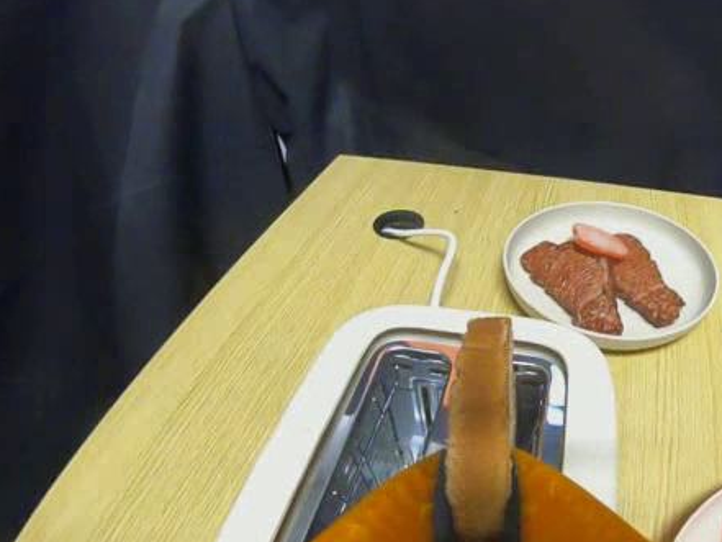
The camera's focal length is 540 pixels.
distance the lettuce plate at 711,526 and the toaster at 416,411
8.7 in
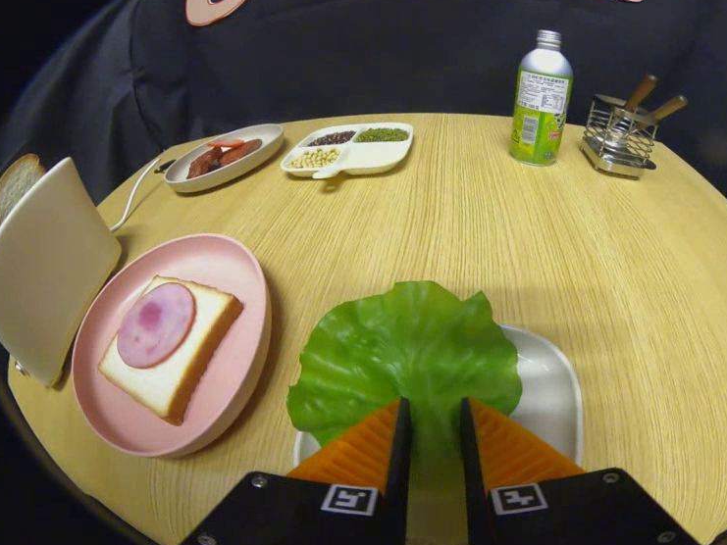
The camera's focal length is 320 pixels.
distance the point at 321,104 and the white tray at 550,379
29.0 in
